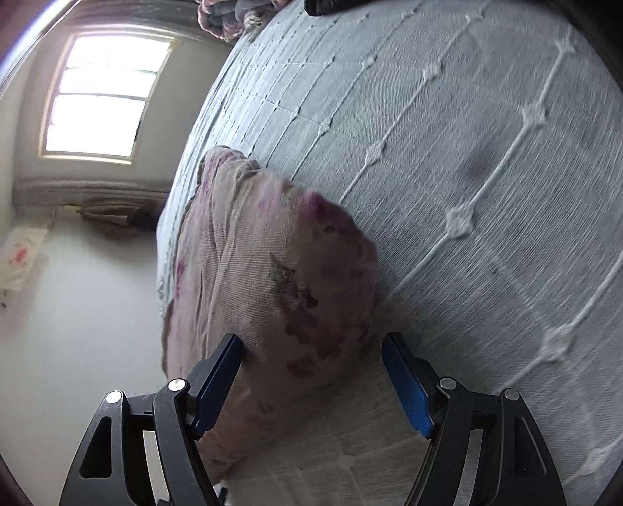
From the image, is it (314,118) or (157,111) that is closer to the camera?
(314,118)

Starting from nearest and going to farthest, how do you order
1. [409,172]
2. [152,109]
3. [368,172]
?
[409,172], [368,172], [152,109]

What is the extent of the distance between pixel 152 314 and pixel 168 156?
150.2 centimetres

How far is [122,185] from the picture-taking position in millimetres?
1647

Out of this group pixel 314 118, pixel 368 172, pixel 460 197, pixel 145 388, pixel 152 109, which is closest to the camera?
pixel 460 197

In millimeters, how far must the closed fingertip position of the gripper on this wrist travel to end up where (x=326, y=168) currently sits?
120

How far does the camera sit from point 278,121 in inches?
9.52

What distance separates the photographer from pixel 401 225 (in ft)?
0.382

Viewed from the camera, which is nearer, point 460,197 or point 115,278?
point 460,197

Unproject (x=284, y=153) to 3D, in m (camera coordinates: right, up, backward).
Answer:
(-0.028, 0.119, -0.218)

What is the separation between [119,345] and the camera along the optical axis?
4.002 feet

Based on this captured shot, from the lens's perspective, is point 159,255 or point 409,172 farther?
point 159,255

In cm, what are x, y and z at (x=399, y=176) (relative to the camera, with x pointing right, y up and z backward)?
(4.8, 5.3, -11.8)

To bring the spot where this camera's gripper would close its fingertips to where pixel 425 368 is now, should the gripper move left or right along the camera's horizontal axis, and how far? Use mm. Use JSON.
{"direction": "right", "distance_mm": 43}

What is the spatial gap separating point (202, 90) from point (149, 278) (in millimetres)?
1765

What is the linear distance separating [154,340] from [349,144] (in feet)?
6.085

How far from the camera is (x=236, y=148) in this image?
1.149ft

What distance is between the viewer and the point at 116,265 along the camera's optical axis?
159.5 cm

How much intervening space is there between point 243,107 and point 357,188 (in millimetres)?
388

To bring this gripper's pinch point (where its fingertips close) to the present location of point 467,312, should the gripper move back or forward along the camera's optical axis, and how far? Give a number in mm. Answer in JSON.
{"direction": "back", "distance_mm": 42}

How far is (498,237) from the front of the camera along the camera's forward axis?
3.04 inches

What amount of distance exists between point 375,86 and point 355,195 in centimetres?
9.0

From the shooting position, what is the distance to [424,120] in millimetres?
104

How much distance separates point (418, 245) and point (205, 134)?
29.59 inches

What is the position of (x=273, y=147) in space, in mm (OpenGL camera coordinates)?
(-43, 139, -240)

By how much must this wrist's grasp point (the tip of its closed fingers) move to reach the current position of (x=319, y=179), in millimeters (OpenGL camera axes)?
(4, 107, -42)

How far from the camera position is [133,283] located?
161.0 centimetres
